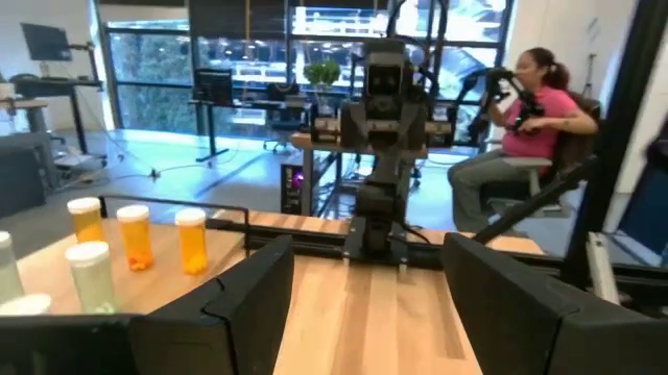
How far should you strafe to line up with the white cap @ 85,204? left 26.2 centimetres
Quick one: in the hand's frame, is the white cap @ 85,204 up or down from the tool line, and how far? down 7.1 centimetres
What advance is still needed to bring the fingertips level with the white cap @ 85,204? 21.1 centimetres
